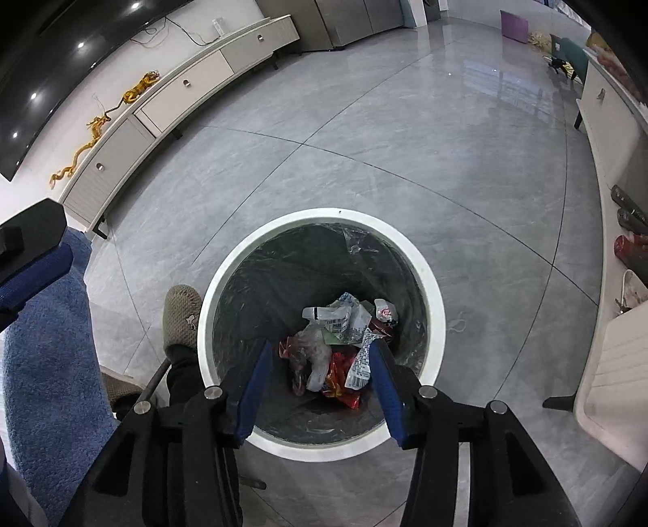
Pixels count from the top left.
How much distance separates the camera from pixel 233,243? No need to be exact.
Roughly 0.65m from the viewpoint.
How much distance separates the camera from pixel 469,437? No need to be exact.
Roughly 0.06m from the viewpoint.
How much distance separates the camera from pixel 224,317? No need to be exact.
Roughly 0.28m from the viewpoint.
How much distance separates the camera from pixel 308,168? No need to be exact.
Roughly 0.68m from the viewpoint.
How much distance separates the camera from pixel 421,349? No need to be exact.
Roughly 0.19m from the viewpoint.
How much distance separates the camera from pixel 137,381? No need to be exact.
Roughly 0.56m from the viewpoint.
